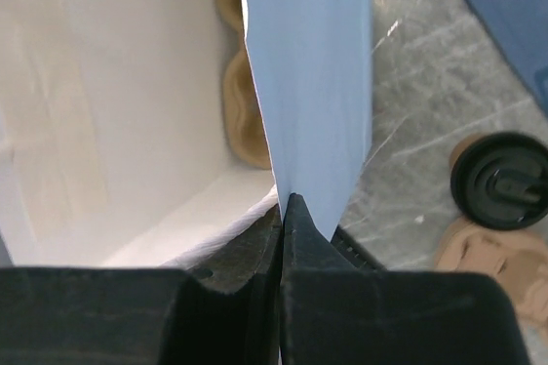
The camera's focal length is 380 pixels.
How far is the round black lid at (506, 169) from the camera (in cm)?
32.5
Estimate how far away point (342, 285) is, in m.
0.03
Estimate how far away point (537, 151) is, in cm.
31.0
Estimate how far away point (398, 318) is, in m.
0.03
